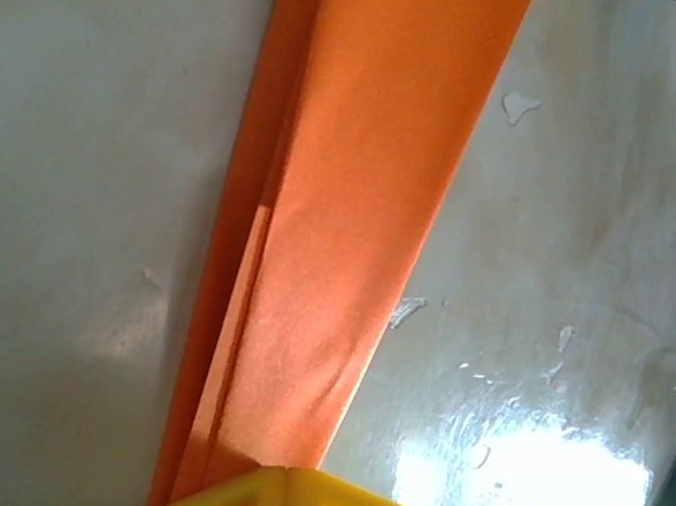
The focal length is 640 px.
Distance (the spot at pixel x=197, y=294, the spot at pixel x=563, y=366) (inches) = 5.2
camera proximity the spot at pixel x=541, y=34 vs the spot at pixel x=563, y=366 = spot at pixel x=541, y=34
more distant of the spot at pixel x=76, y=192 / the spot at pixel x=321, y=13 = spot at pixel x=321, y=13
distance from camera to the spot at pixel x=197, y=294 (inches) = 3.1
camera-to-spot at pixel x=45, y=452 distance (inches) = 2.6
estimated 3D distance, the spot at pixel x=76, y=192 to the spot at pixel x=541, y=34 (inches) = 4.3
